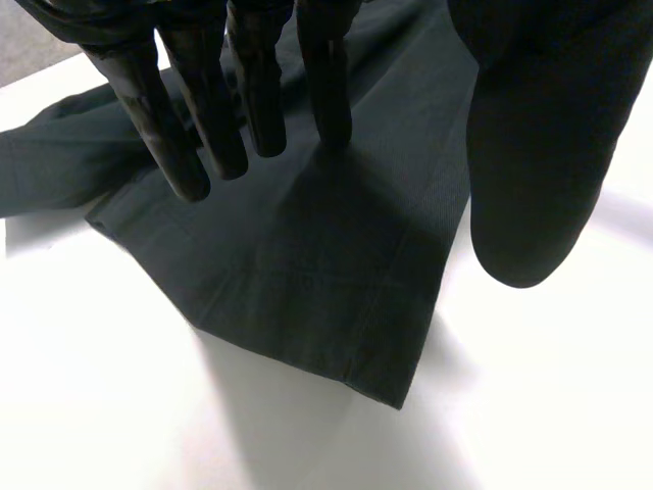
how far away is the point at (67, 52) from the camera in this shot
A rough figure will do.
697 mm.
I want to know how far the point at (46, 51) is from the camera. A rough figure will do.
683 mm.
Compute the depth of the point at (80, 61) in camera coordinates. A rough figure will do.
664 mm.
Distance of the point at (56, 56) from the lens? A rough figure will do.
692 mm.
